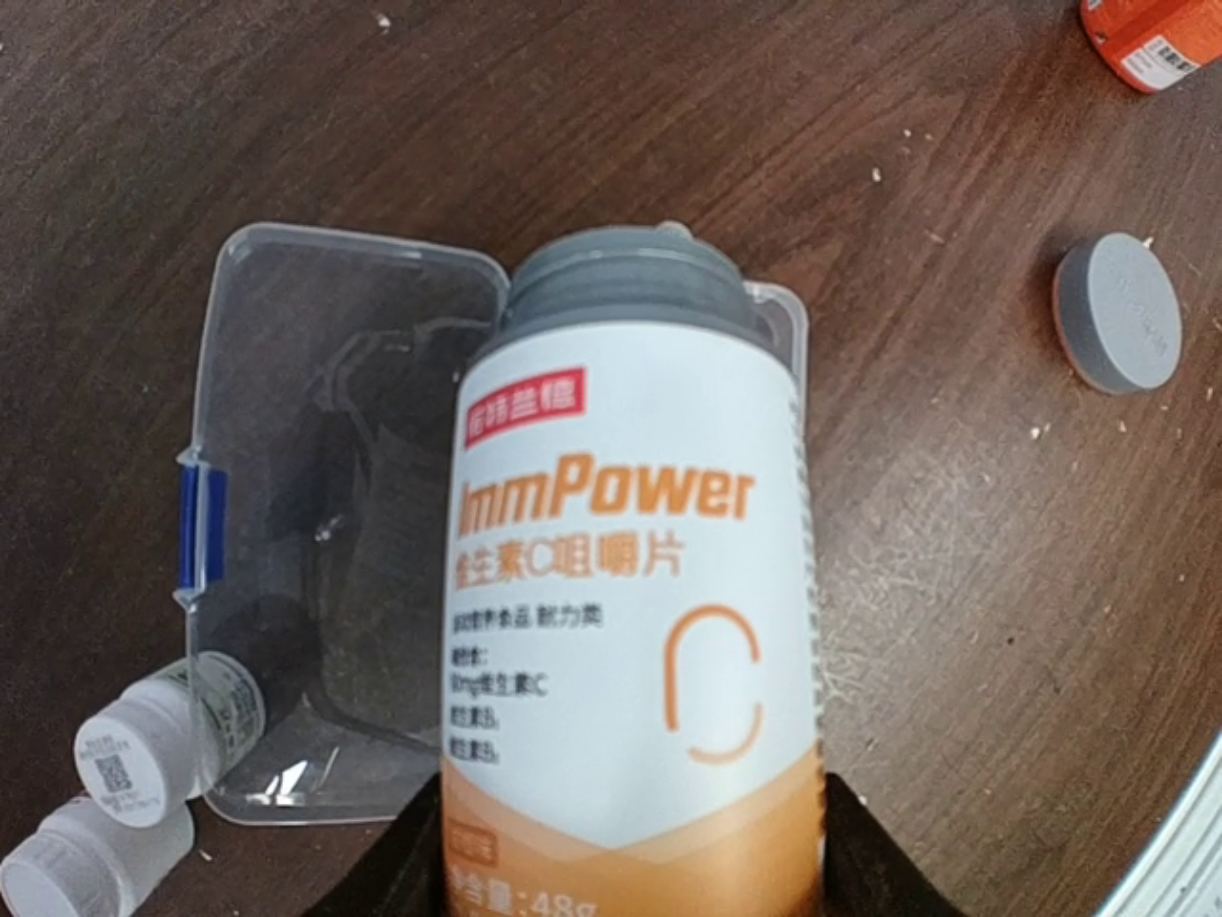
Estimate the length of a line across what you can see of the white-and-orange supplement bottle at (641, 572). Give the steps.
True size ≈ 4.5 cm
Opposite edges: (447, 572), (812, 572)
Size in the image = 812 − 447 = 365 px
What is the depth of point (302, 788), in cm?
14.5
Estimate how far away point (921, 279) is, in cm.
16.5
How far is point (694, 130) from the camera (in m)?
0.16
